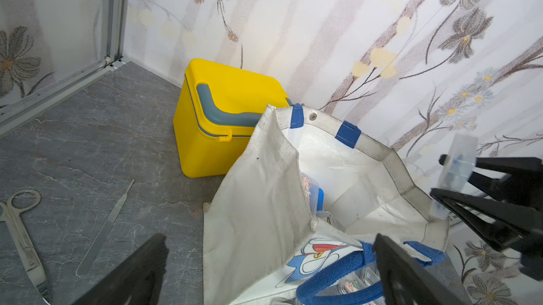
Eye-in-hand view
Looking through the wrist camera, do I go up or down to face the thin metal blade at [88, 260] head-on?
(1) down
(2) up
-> 1
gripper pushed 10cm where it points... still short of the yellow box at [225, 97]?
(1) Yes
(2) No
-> 1
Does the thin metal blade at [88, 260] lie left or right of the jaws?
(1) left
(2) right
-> 1
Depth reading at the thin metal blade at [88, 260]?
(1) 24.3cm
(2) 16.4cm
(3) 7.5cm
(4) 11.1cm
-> 1
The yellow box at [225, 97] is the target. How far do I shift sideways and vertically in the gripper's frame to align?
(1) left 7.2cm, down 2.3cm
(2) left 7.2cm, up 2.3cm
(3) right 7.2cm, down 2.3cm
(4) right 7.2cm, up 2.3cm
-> 1
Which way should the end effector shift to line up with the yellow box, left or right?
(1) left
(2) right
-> 1
